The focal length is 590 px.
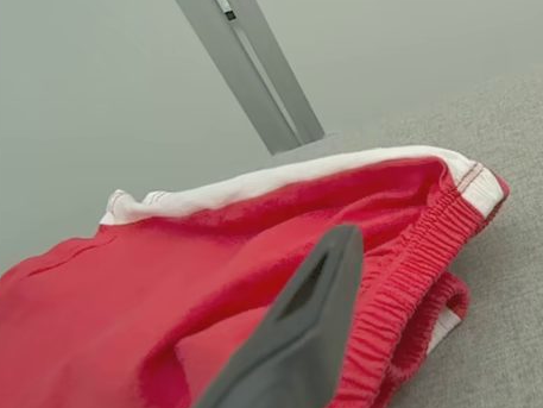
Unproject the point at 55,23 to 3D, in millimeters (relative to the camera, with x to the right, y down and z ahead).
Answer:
(-229, -201, 741)

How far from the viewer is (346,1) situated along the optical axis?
2.168 feet

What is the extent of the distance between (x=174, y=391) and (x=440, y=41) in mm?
555

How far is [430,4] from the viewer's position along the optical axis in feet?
2.105

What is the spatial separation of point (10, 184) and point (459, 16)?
1.986ft

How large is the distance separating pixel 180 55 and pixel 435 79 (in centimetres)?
29.6

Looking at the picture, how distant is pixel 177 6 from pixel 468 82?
0.339 meters

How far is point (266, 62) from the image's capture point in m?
0.720

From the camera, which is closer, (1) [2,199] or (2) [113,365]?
(2) [113,365]

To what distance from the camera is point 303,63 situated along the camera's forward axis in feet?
2.337

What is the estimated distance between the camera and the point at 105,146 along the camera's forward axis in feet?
2.684

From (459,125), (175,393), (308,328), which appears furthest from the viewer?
(459,125)

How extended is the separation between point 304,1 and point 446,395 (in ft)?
1.834

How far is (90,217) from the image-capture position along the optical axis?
87.9cm

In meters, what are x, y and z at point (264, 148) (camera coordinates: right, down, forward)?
(-0.006, -0.071, 0.780)

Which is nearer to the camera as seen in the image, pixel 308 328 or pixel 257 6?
pixel 308 328

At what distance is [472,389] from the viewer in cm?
19.1

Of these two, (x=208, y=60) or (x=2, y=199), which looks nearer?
(x=208, y=60)

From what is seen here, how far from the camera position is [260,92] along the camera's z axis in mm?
742

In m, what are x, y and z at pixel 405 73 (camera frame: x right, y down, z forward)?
(0.157, -0.158, 0.693)

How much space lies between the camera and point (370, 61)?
69.3 centimetres

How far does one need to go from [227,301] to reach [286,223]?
0.158 ft

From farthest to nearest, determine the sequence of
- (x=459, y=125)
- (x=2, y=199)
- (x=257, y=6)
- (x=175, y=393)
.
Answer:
1. (x=2, y=199)
2. (x=257, y=6)
3. (x=459, y=125)
4. (x=175, y=393)
